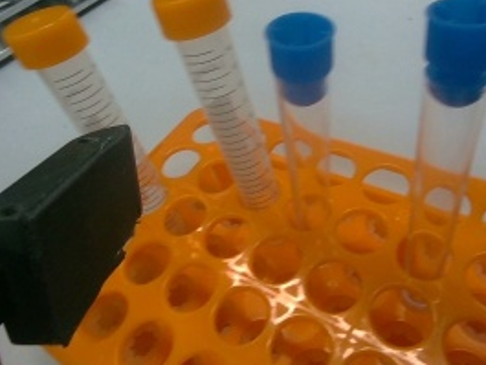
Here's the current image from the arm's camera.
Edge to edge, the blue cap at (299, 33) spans 14 mm.
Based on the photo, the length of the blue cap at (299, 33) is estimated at 23 mm.
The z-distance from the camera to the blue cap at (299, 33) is 98 mm.
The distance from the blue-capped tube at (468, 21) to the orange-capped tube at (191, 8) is 69 mm.
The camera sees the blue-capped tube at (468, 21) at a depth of 81 mm.
